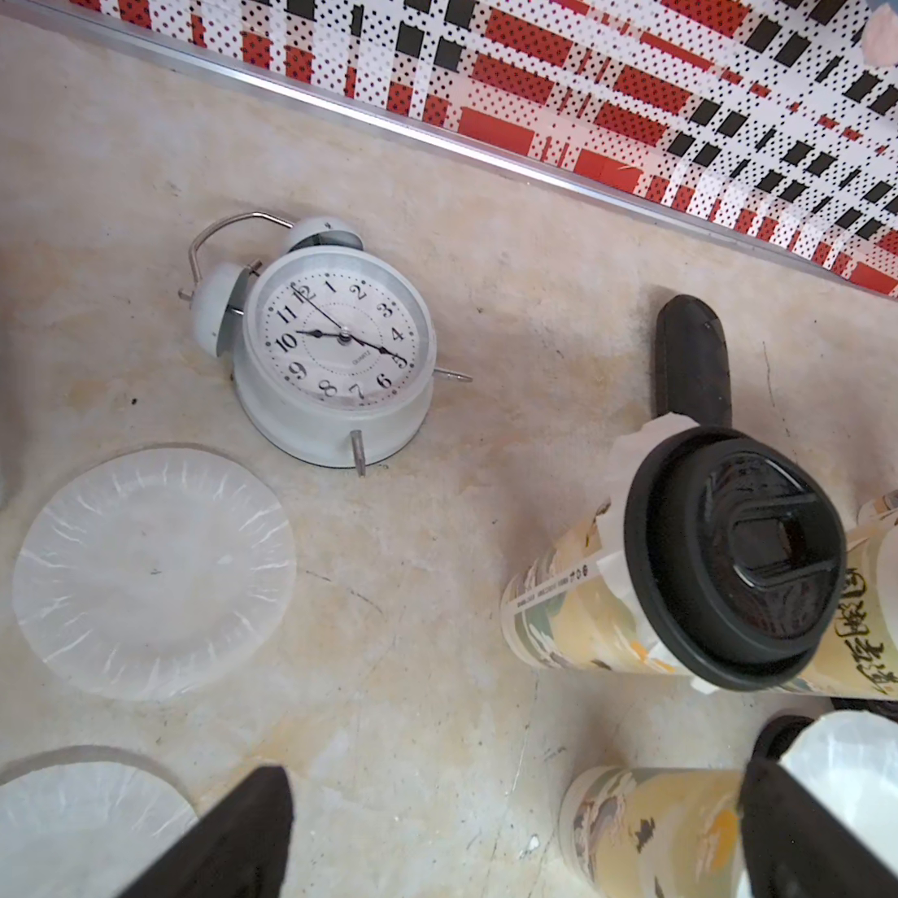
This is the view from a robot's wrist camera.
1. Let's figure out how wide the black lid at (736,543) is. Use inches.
3.1
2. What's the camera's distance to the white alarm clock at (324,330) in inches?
12.2
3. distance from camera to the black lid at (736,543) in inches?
7.3
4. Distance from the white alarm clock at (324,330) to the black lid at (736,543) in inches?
9.5
